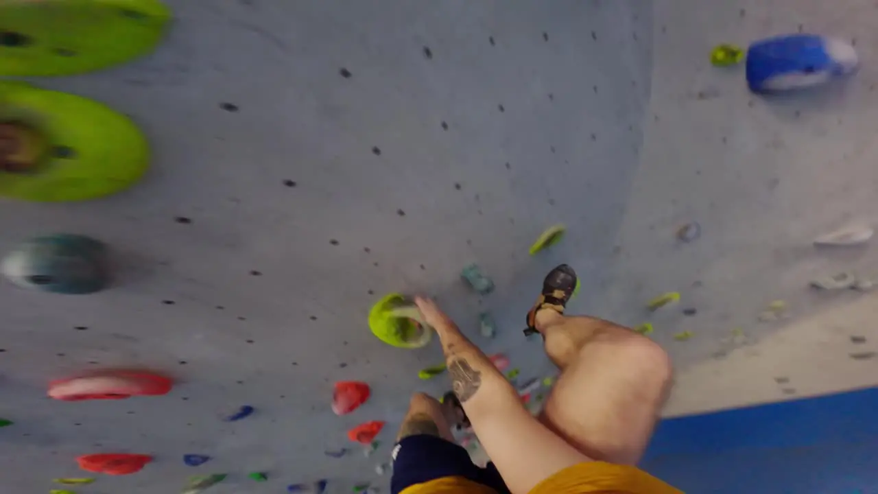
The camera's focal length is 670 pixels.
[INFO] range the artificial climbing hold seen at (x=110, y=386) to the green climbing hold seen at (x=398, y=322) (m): 0.71
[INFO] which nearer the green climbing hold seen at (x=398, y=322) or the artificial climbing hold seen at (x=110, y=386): artificial climbing hold
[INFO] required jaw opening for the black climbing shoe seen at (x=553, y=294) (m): 0.08
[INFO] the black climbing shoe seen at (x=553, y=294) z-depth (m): 1.87
